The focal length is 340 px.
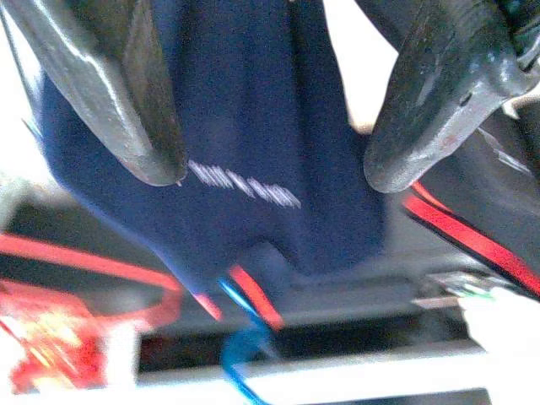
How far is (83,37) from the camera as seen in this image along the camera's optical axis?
0.066 metres

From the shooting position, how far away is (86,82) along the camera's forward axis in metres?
0.064

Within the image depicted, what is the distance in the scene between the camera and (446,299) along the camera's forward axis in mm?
902

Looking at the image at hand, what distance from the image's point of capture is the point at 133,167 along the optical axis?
8.6 cm

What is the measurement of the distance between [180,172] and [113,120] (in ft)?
0.127

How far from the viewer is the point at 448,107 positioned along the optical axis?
6.3cm

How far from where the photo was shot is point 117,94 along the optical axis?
6.3 cm

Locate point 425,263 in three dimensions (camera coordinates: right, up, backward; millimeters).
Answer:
(383, -136, -818)

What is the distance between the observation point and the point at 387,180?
9.2 cm

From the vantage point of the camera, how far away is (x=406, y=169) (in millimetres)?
83

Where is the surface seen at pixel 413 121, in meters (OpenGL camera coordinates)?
(0.031, 0.019, -0.073)

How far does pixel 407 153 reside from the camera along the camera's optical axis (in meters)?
0.078

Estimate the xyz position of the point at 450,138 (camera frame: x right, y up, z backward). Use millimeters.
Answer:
(37, 14, -68)
